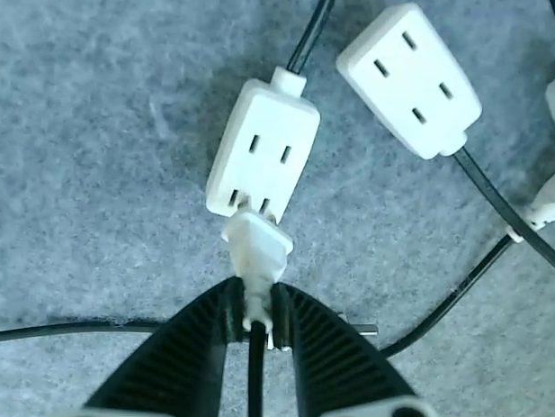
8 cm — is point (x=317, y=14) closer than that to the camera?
Nope.
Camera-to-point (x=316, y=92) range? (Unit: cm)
15.2 cm.
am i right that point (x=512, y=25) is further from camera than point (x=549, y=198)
Nope.
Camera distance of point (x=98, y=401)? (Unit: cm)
7.8 cm.
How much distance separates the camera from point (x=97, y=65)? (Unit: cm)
14.2 cm.
